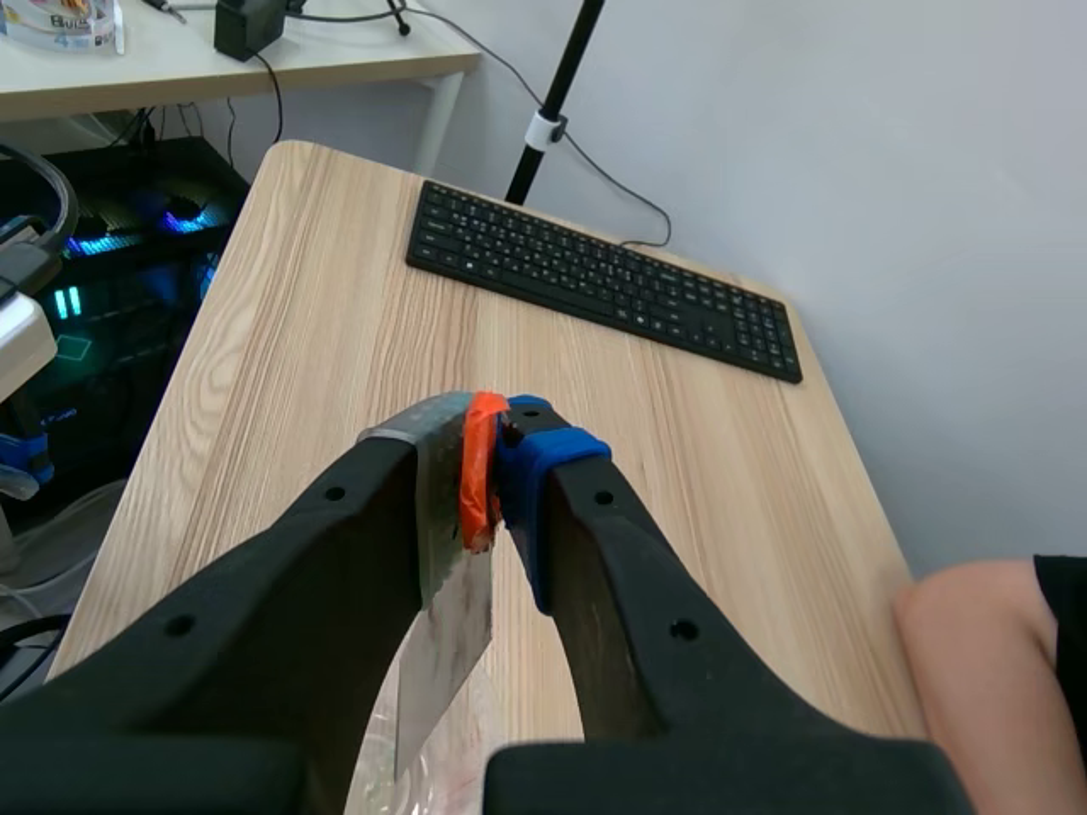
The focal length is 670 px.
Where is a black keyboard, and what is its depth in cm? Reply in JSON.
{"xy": [478, 241], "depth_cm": 61.1}
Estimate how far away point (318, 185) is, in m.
0.599
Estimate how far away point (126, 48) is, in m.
0.610
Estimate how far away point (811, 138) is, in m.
0.705
